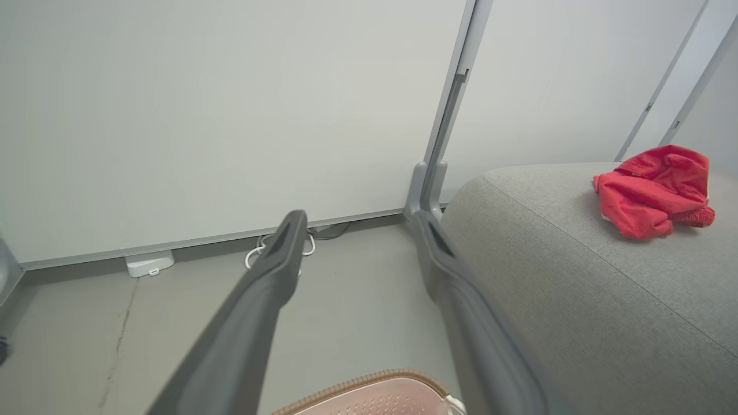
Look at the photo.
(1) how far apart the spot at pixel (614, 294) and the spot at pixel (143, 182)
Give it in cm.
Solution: 79.8cm
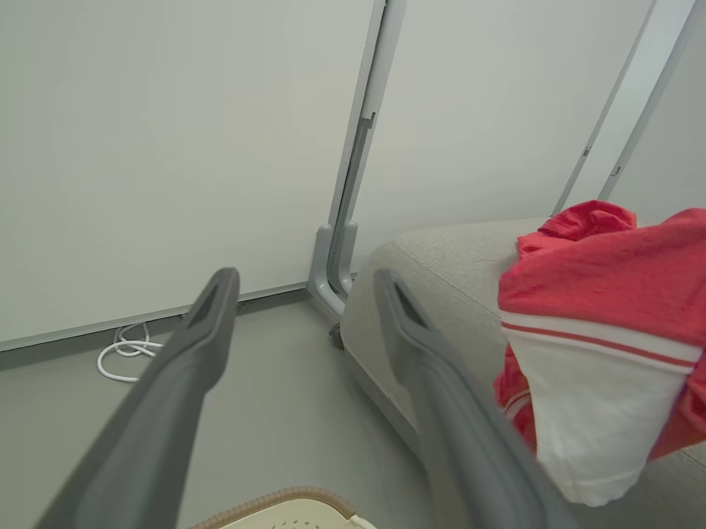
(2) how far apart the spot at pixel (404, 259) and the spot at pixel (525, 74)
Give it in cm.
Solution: 77.4cm
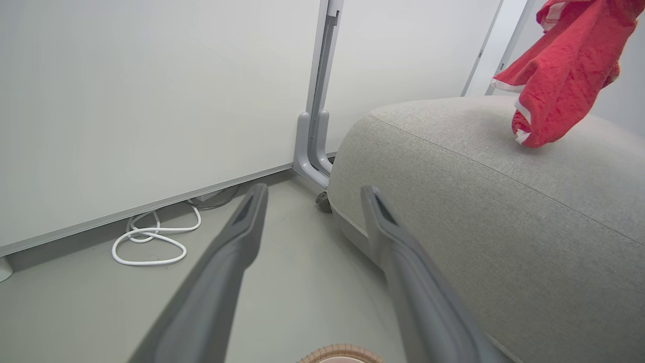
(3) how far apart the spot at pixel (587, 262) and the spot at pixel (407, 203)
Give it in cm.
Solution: 21.6cm
